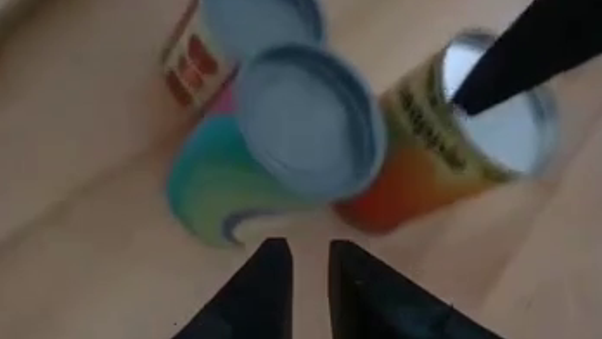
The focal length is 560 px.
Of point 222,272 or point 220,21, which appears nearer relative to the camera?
point 220,21

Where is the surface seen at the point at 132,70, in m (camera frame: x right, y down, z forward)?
(-0.083, -0.049, 0.270)

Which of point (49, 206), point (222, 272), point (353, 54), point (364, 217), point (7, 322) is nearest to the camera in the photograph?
point (7, 322)

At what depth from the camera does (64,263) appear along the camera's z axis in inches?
8.87

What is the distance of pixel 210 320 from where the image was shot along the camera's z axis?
0.070 meters

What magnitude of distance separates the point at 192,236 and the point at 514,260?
20.9 cm

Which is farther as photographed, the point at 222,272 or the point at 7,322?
the point at 222,272

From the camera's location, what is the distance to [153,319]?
9.29 inches

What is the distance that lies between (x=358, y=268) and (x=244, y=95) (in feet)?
0.398

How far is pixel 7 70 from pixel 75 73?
1.14 inches

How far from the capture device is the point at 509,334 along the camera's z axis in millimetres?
333

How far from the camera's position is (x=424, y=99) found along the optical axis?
0.234m

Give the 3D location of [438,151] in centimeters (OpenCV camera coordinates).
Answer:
(5.6, -0.7, 23.4)

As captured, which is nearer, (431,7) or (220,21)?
(220,21)

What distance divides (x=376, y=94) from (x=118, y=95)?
0.159m

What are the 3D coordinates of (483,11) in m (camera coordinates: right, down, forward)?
(0.137, -0.120, 0.434)

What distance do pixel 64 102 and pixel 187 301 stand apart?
0.106 metres

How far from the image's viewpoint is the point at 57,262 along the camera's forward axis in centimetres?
22.4

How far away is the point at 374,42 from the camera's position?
363 mm

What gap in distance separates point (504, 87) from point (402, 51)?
0.732 ft

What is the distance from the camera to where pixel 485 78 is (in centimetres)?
16.1

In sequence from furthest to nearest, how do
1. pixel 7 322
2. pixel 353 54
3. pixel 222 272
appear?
pixel 353 54 > pixel 222 272 > pixel 7 322

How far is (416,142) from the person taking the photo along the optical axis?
9.43 inches
